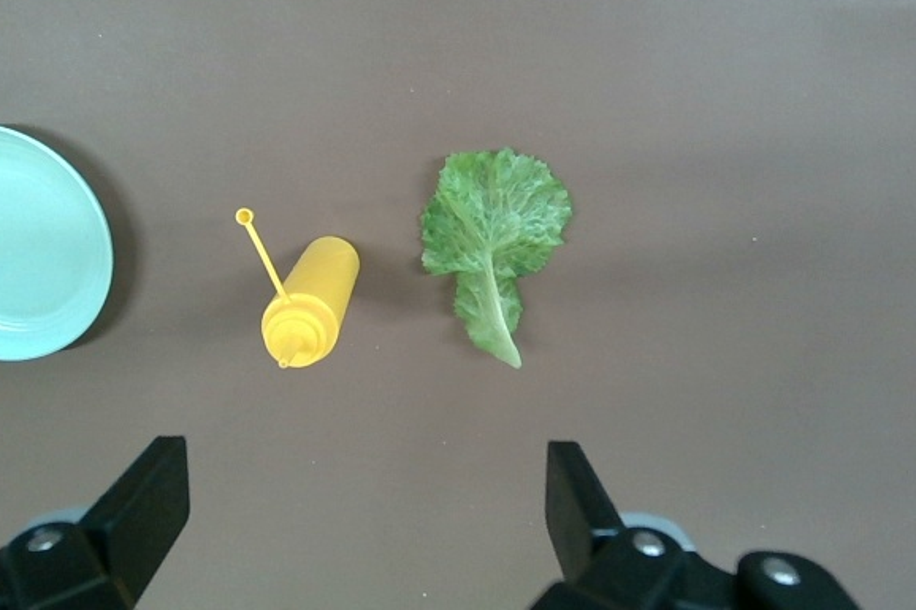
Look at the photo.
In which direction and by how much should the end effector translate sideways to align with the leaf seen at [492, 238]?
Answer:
Roughly 7.6 centimeters to the right for the leaf seen at [492, 238].
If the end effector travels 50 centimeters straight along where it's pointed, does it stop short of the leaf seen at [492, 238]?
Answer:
No.
